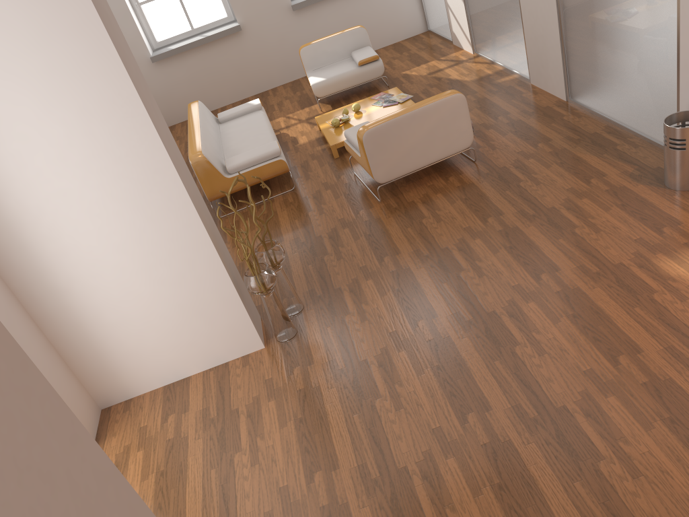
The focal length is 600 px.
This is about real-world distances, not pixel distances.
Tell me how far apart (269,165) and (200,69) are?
151 inches

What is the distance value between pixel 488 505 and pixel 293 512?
0.90m

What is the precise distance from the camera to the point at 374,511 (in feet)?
8.72

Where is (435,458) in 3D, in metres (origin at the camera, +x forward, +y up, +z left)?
(2.79, -0.93, -0.43)

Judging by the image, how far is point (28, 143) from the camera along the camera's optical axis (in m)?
2.96

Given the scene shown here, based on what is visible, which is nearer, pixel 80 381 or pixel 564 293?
pixel 564 293

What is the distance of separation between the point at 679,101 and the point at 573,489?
283cm

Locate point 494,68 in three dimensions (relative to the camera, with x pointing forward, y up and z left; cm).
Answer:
(681, 217, -171)

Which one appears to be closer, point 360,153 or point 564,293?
point 564,293

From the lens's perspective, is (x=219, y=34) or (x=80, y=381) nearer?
(x=80, y=381)

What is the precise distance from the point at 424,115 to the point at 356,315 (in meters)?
1.81

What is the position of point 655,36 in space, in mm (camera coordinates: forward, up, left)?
(4019, 1493, -2091)

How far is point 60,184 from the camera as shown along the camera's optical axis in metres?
3.08

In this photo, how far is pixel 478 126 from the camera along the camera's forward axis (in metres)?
5.65

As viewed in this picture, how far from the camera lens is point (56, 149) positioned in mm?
2995

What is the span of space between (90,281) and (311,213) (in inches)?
87.6

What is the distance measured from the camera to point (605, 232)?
378 cm

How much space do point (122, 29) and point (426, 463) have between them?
24.8 ft

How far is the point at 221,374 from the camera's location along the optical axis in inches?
148

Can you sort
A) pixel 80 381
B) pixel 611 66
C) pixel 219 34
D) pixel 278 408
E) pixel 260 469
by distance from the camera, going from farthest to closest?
pixel 219 34, pixel 611 66, pixel 80 381, pixel 278 408, pixel 260 469

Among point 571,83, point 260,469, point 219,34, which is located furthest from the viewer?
point 219,34

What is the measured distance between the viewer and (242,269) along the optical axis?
4.77 meters

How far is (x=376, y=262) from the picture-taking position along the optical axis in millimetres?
4275
